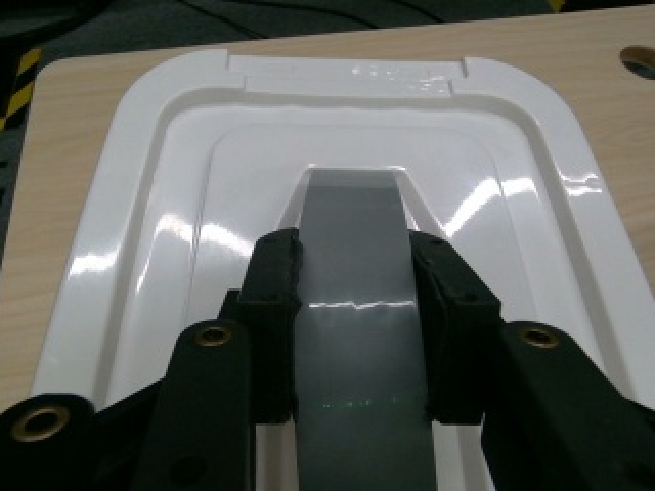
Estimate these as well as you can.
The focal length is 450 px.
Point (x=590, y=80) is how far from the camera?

0.410 m

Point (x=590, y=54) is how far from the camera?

0.430 m

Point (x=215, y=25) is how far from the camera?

1.455 m

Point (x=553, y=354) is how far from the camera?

0.070 m

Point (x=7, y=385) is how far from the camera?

0.247 m

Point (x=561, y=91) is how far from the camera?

0.400 m

